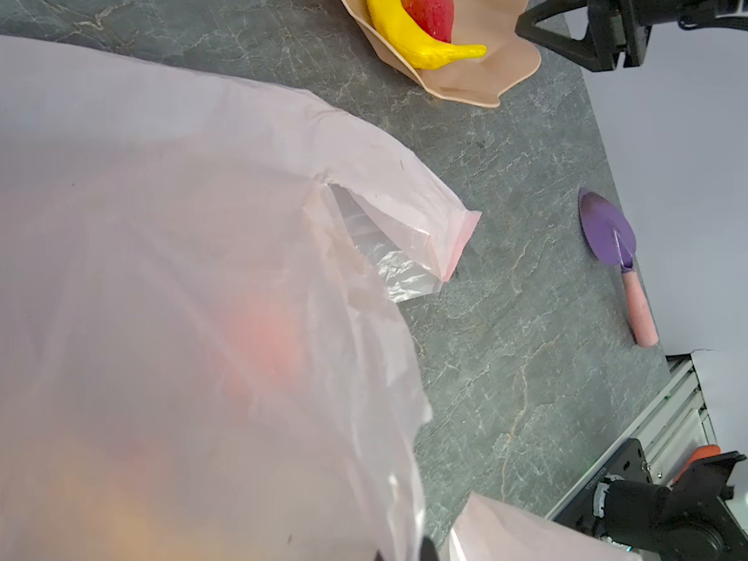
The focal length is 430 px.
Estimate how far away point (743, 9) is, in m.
0.248
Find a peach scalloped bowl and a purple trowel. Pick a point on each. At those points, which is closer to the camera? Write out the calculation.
Peach scalloped bowl: pixel (471, 82), depth: about 39.3 cm
Purple trowel: pixel (606, 227), depth: about 54.4 cm
Compare the depths: 39.3 < 54.4
Closer to the camera: peach scalloped bowl
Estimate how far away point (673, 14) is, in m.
0.264
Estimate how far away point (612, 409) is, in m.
0.520
